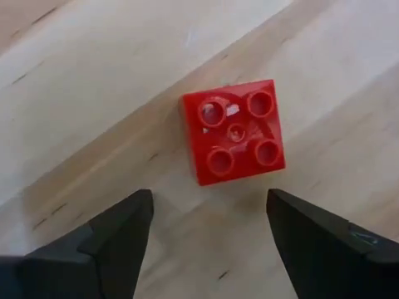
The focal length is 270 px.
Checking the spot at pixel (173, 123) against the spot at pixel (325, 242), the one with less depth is the spot at pixel (325, 242).
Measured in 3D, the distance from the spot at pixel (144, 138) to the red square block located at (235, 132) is 36 mm.
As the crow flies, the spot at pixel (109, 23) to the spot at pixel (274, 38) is 64 mm.
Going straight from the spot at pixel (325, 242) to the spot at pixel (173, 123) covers 65 mm.
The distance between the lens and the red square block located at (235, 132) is 92 mm.
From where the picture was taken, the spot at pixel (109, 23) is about 98 mm away.
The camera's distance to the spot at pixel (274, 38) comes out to 109 mm.
